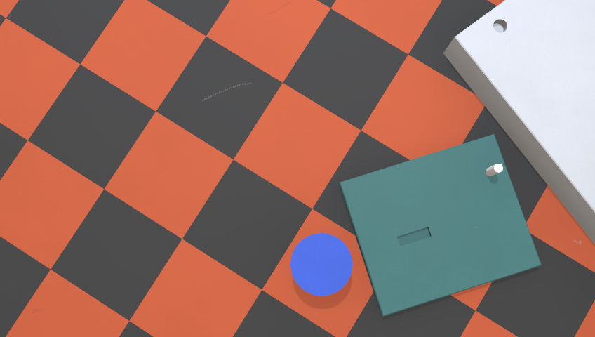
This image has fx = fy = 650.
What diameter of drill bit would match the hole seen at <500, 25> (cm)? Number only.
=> 0.7
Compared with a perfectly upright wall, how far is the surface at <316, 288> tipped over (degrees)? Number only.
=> 90
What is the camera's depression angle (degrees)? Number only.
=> 82
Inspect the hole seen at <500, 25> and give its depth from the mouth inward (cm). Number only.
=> 0.6
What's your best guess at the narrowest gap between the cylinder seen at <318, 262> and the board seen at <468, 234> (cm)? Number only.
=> 0.7
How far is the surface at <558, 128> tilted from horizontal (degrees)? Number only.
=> 0
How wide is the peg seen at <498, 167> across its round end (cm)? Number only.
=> 0.4
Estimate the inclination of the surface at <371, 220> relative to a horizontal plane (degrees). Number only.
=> 0
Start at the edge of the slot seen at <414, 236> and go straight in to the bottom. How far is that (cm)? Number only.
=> 0.3
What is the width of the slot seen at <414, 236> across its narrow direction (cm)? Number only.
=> 0.5
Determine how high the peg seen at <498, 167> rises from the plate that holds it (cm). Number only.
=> 1.5
